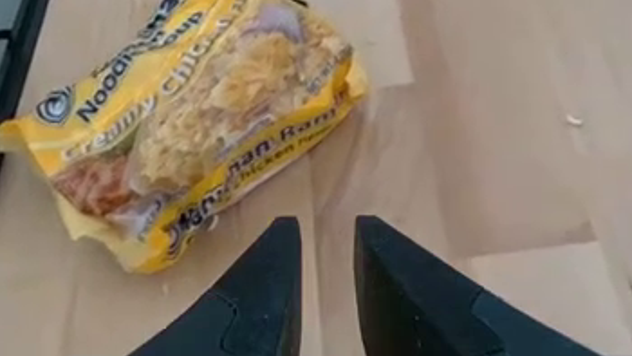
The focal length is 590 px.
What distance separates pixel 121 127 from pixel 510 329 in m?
0.182

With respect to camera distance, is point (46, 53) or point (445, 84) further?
point (46, 53)

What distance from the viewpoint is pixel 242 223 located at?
0.227 m

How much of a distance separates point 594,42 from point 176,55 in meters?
0.165

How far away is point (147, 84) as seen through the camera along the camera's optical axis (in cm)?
22.4

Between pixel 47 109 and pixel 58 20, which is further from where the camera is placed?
pixel 58 20

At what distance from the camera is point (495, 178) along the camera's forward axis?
0.215m

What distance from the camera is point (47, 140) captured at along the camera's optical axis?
22.7 centimetres

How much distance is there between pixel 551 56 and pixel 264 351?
21.2cm

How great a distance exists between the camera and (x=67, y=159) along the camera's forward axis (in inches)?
8.62

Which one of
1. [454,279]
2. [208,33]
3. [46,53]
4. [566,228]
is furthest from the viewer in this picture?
[46,53]

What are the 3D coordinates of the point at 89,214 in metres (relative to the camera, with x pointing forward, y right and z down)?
(0.204, -0.080, 0.013)

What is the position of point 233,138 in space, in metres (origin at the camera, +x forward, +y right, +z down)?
(0.199, -0.028, -0.014)

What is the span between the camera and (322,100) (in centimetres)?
21.4

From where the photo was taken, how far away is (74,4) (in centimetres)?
32.2

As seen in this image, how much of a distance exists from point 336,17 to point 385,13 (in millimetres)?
23

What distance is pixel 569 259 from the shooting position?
0.640 ft

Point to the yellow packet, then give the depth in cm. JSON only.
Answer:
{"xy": [183, 116], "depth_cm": 20.8}
